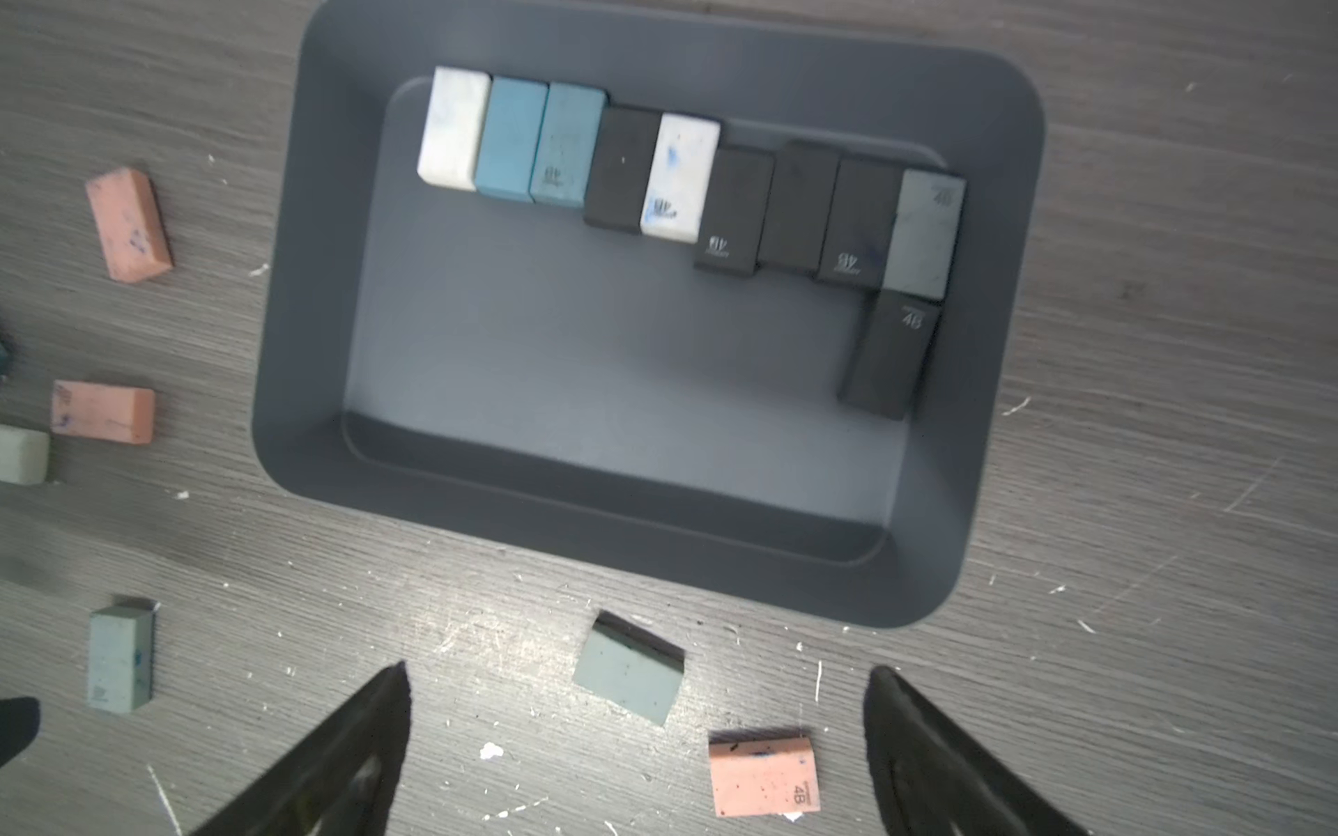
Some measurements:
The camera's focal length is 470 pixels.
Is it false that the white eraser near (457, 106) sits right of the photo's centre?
yes

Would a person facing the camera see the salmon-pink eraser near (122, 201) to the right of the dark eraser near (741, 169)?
yes

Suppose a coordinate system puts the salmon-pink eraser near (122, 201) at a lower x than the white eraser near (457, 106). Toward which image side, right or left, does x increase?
right

